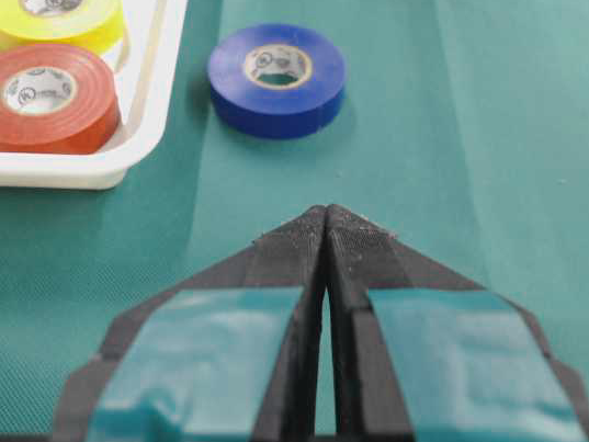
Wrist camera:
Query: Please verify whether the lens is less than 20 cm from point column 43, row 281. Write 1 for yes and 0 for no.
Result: 0
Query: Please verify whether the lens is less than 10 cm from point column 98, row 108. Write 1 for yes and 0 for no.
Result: 0
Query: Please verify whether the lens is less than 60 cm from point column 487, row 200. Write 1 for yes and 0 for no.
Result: 1
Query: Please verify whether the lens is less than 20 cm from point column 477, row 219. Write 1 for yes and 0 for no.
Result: 0
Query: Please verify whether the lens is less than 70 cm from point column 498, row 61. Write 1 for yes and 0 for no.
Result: 1
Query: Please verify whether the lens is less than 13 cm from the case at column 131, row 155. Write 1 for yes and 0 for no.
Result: 0
